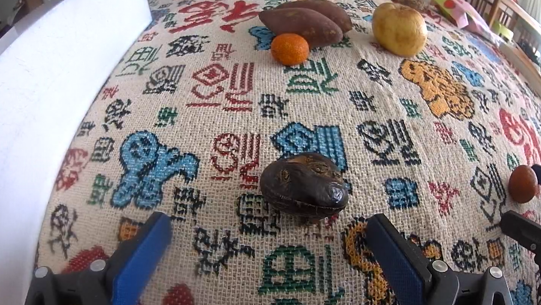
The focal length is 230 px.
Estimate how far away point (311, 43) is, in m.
0.193
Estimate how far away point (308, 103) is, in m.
0.162
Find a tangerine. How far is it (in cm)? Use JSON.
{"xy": [289, 48], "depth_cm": 17.6}
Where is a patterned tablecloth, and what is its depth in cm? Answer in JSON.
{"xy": [232, 95], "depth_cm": 16.8}
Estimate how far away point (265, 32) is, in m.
0.230
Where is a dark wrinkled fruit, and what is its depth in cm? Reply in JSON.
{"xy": [303, 188], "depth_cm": 9.6}
